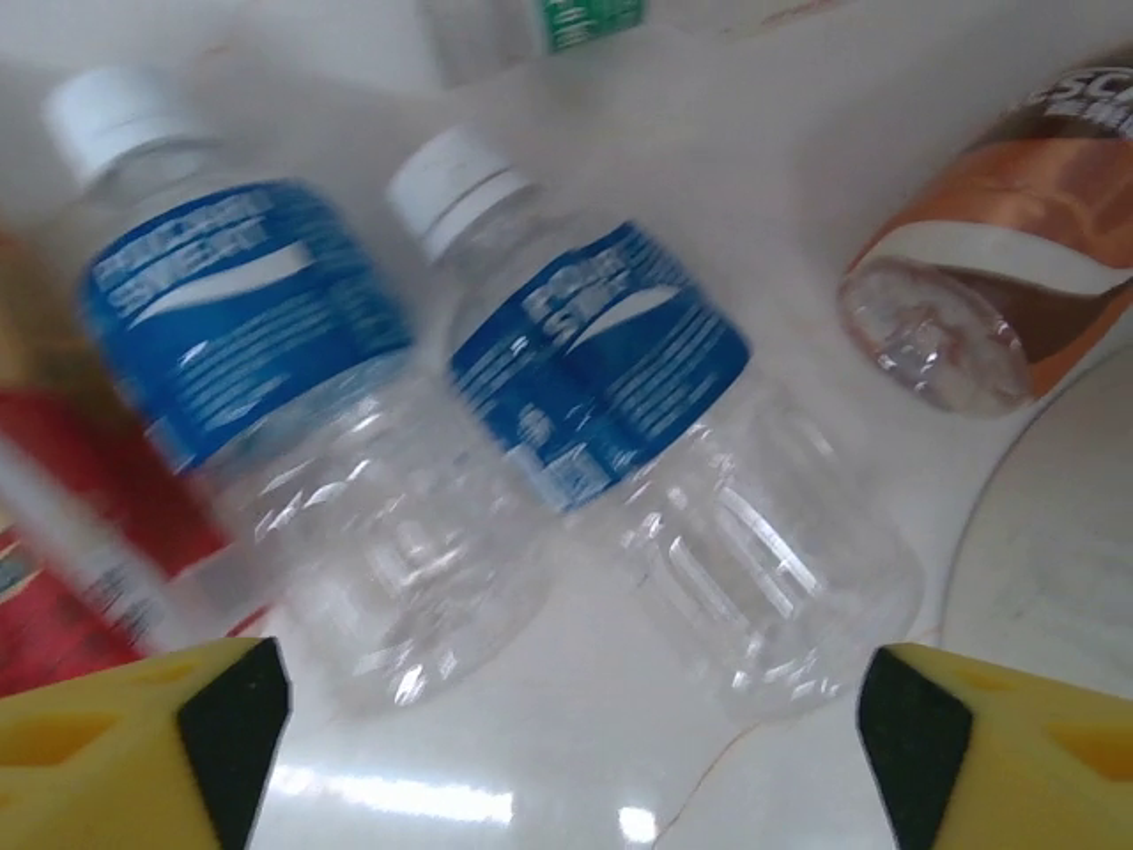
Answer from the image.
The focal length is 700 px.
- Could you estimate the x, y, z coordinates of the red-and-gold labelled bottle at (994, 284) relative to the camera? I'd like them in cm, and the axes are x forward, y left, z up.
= (15.5, -9.7, 3.2)
